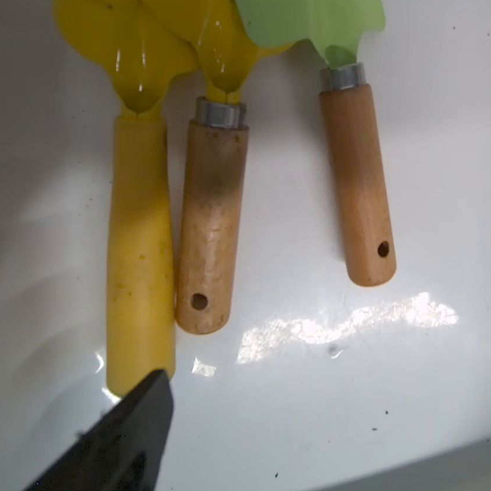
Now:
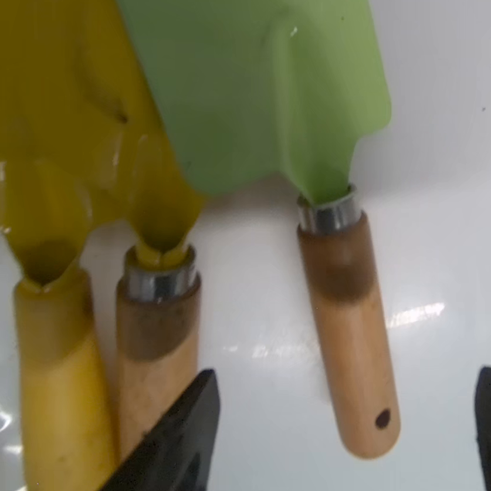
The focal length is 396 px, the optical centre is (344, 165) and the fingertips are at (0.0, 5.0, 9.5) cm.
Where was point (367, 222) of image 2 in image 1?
[370, 88]
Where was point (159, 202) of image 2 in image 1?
[225, 56]
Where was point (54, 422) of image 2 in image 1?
[138, 226]
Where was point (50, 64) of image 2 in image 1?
out of view
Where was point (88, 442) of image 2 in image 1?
[161, 249]
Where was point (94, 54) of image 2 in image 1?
out of view
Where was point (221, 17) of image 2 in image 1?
out of view
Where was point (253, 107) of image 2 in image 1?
out of view
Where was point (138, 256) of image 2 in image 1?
[207, 96]
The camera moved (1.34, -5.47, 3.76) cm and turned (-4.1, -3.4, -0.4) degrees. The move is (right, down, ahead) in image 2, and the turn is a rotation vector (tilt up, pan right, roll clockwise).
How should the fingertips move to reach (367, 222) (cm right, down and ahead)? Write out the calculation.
In image 1: (370, 88)
Lens distortion: small
Corrected for the turn = (370, 88) rotated by (4.1, 3.4, 0.4) degrees = (395, 58)
Shift in y = 58 - 222 = -164 px
Pixels from centre = 58 - 165 = -107 px
Depth = (focal length × move down - pixels from centre × move ahead) / shift = (396 × (-5.47) - (-107) × 3.76) / (-164) = (-2166.12 - (-402.32)) / (-164) = -1763.8 / (-164) = 10.8 cm
Right of the camera = (x - centre x) × depth / focal length = (367 - 344) × 10.8 / 396 = 0.6 cm
Down from the camera = (y - centre y) × depth / focal length = (222 - 165) × 10.8 / 396 = 1.6 cm
From the fingertips = (right, down, depth) - fingertips = (0.6, 1.6, 10.8) - (0.0, 5.0, 9.5) = (0.6, -3.4, 1.3) cm
Would closing now pinch that exact spot? no
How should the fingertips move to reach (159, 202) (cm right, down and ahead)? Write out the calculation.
In image 1: (225, 56)
Lens distortion: small
Corrected for the turn = (225, 56) rotated by (4.1, 3.4, 0.4) degrees = (249, 26)
Shift in y = 26 - 202 = -176 px
Pixels from centre = 26 - 165 = -139 px
Depth = (focal length × move down - pixels from centre × move ahead) / shift = (396 × (-5.47) - (-139) × 3.76) / (-176) = (-2166.12 - (-522.64)) / (-176) = -1643.48 / (-176) = 9.3 cm
Right of the camera = (x - centre x) × depth / focal length = (159 - 344) × 9.3 / 396 = -4.3 cm
Down from the camera = (y - centre y) × depth / focal length = (202 - 165) × 9.3 / 396 = 0.9 cm
From the fingertips = (right, down, depth) - fingertips = (-4.3, 0.9, 9.3) - (0.0, 5.0, 9.5) = (-4.3, -4.1, -0.2) cm
Would closing now pinch that exact spot? no
